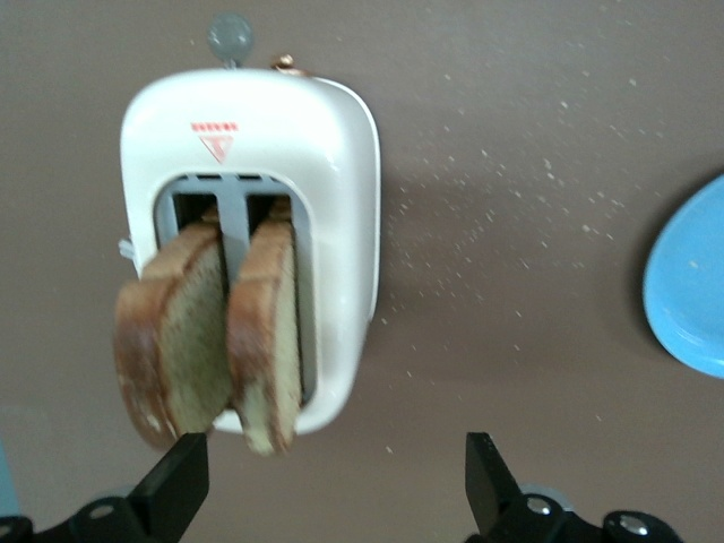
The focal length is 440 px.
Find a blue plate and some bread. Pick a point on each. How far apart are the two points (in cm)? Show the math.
Blue plate: at (684, 268), depth ~ 37.2 cm
Bread: at (263, 344), depth ~ 18.3 cm
Difference across the image ~ 31.8 cm
Depth difference = 37.2 - 18.3 = 18.9 cm
Total distance = sqrt(difference across the image**2 + depth difference**2) = sqrt(31.8**2 + 18.9**2) = 37.0 cm
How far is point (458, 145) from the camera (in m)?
0.363
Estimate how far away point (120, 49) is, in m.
0.363
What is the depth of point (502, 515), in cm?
10.6
